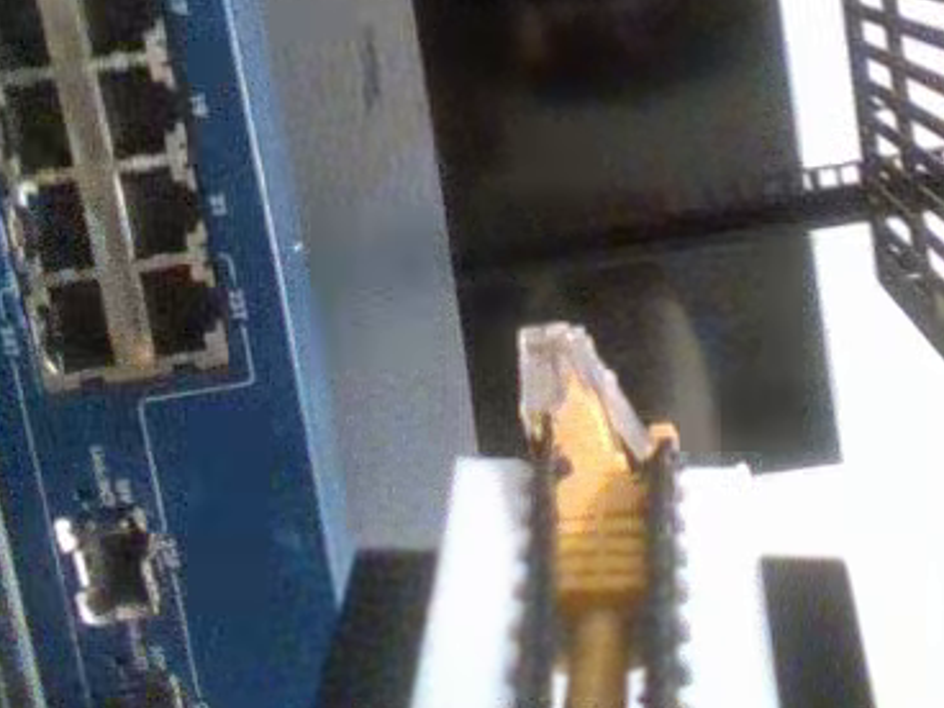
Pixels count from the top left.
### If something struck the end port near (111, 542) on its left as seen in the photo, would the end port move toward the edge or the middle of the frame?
The middle.

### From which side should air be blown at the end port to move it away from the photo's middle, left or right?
Right.

